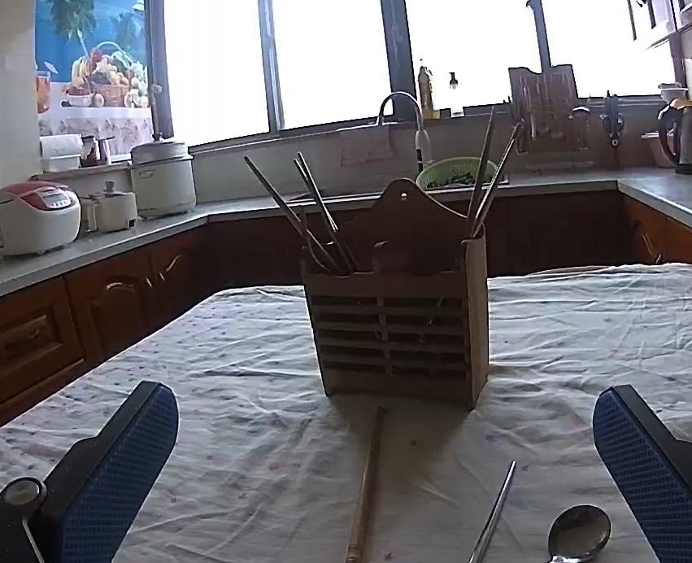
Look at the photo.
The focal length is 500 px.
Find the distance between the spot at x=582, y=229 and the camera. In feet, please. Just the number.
4.6
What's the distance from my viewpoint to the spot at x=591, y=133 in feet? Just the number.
5.4
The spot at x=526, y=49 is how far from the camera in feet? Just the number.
6.4
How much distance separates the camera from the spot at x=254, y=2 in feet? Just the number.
7.4
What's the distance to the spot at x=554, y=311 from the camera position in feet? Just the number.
1.8
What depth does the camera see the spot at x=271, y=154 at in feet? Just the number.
7.4
